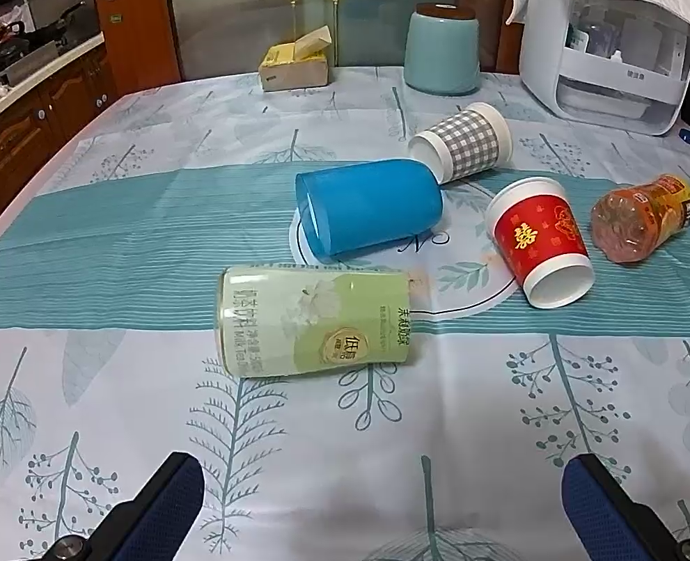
Determine whether the spot at pixel (434,321) is located at a distance greater than 100 mm from the camera. -> yes
Which is closer to the camera if you compare the spot at pixel (578,437) and the spot at pixel (287,248)? Reply in plain English. -> I'd say the spot at pixel (578,437).
what's the real distance the spot at pixel (578,437) to the spot at pixel (568,316)
Report lengths in millimetres. Reply in plain English. -> Just about 98 mm.
Is the spot at pixel (293,7) nearer the camera than the spot at pixel (495,422) is? -> no
Need depth of the spot at pixel (35,191) from the camera. Report lengths in millimetres. Reply in plain English. -> Looks like 480 mm.
Any idea how far the spot at pixel (434,321) is from the spot at pixel (495,422) (millimetres)? Reply in plain English. -> It's about 83 mm.
